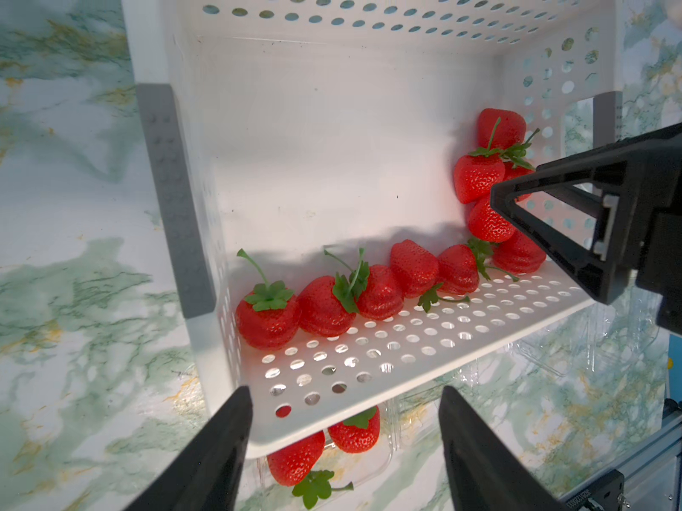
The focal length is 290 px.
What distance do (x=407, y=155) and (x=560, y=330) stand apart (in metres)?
0.293

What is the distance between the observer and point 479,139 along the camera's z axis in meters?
0.258

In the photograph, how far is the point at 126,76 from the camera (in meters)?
0.156

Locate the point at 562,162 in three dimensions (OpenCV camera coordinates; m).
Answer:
(0.125, -0.049, 0.160)

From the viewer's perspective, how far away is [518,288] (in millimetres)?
245

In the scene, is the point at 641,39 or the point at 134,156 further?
the point at 641,39

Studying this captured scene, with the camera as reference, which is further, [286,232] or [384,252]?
[384,252]

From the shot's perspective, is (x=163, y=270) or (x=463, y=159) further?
(x=463, y=159)

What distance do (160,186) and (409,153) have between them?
0.190 meters

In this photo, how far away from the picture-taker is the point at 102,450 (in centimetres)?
17.9

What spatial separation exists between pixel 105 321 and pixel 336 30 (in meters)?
0.225

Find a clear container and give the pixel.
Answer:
(387, 441)

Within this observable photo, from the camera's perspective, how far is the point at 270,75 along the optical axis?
185 mm

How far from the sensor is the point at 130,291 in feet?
0.566

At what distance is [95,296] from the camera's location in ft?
0.544

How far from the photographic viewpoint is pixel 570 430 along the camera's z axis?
1.283ft

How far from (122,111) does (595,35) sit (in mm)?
328

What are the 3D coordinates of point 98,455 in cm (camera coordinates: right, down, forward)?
(-14.7, 11.3, 17.8)
